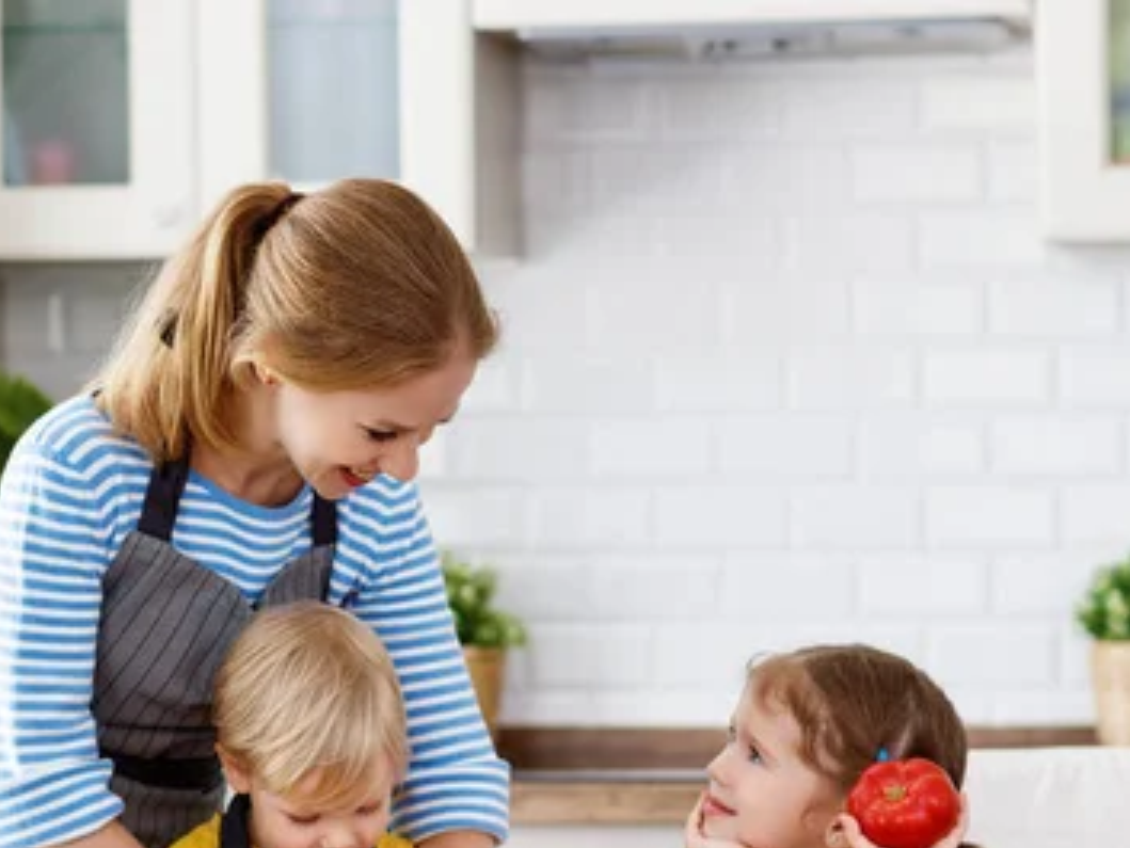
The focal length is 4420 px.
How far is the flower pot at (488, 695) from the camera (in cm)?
582.2
